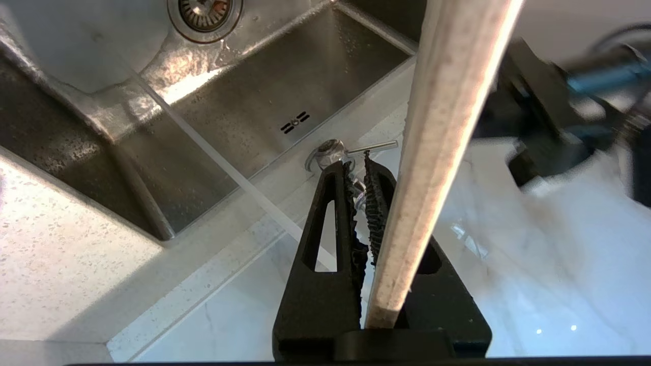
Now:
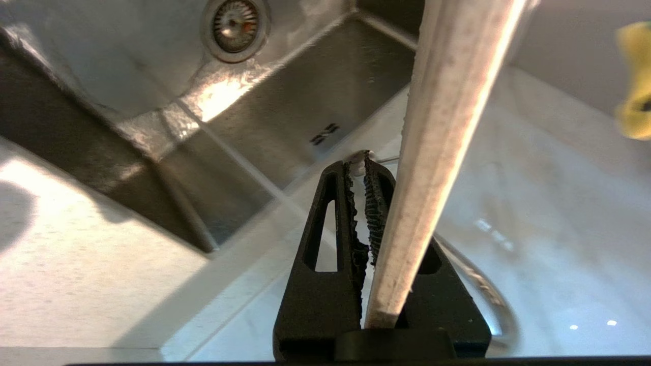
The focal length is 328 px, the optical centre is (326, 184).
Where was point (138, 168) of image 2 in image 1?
[93, 148]
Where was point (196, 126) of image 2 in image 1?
[159, 108]
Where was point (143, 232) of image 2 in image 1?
[83, 211]
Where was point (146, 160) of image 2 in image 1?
[102, 140]
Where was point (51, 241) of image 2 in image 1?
out of view
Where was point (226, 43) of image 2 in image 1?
[196, 22]
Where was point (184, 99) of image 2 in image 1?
[147, 78]
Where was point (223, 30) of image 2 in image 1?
[192, 7]
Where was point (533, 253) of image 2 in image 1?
[500, 251]
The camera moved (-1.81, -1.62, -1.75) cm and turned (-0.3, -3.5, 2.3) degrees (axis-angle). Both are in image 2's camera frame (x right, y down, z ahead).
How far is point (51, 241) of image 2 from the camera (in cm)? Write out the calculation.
Match in image 1: out of view, so can't triangulate
Estimated depth ≈ 25.8 cm
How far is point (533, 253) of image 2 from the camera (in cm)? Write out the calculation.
Match in image 1: (500, 251)
Lens distortion: small
Corrected for the turn = (500, 251) rotated by (0.3, 3.5, -2.3) degrees = (529, 244)
Disparity in y = 244 - 253 = -9 px, too small to triangulate
Estimated depth ≈ 50.5 cm
